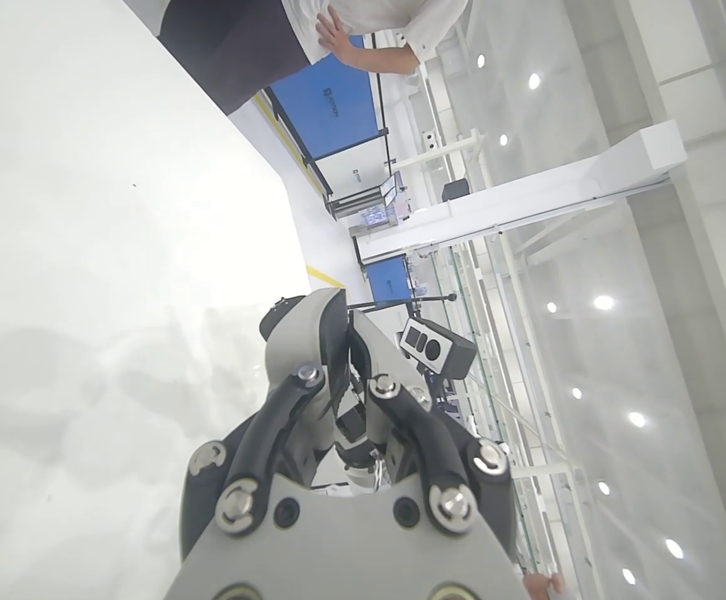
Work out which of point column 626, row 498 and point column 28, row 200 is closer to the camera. point column 28, row 200
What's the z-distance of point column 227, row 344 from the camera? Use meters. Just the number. 0.344
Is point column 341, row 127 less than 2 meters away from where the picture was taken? No.
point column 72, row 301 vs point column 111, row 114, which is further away point column 111, row 114
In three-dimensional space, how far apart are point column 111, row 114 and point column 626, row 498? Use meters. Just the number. 4.938
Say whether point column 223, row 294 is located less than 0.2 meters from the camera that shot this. No.
